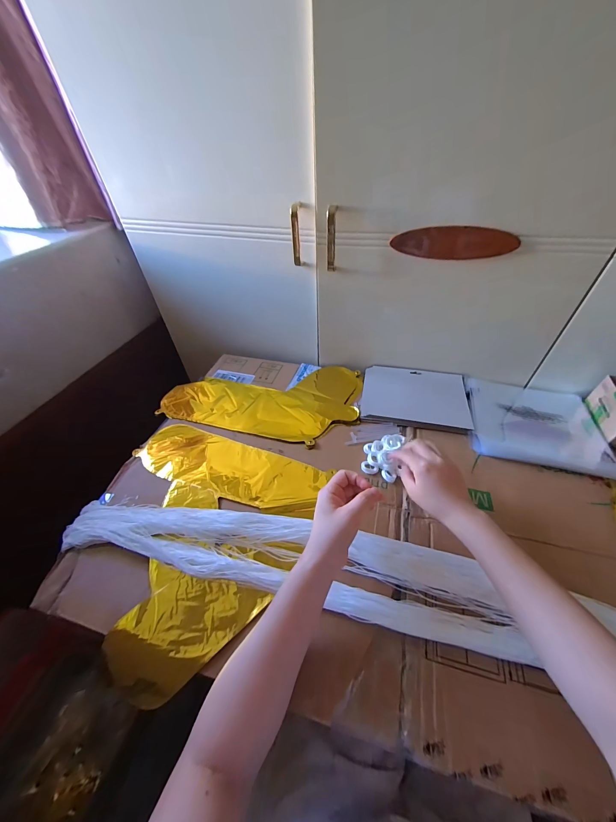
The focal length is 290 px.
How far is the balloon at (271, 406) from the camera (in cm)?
63.1
